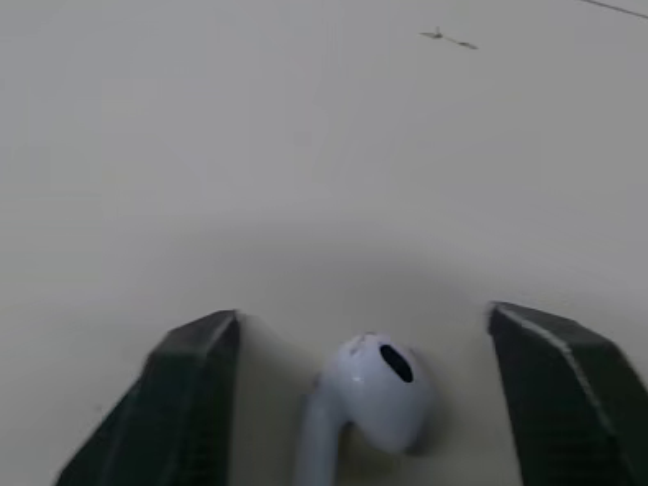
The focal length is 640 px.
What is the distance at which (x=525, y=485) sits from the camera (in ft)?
0.275

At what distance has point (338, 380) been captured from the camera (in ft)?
0.304

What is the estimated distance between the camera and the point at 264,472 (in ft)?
0.298

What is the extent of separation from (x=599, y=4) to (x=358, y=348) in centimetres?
10.6

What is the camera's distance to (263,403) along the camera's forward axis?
0.312ft

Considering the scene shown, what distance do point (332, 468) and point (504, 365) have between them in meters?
0.029

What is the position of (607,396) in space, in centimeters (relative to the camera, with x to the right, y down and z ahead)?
(3.0, 1.7, 6.8)

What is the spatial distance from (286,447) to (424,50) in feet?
0.290

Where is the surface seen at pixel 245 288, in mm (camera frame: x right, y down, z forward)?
(-13, 7, 103)

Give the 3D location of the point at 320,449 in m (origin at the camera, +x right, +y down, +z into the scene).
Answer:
(0.000, 0.029, 0.090)

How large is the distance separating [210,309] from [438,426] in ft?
0.129

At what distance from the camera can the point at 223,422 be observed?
0.285 ft

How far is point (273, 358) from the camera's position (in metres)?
0.098

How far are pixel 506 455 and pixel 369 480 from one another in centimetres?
2.1

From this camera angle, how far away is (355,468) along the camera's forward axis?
0.302ft

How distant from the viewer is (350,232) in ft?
0.357

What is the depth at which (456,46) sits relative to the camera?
0.140 meters
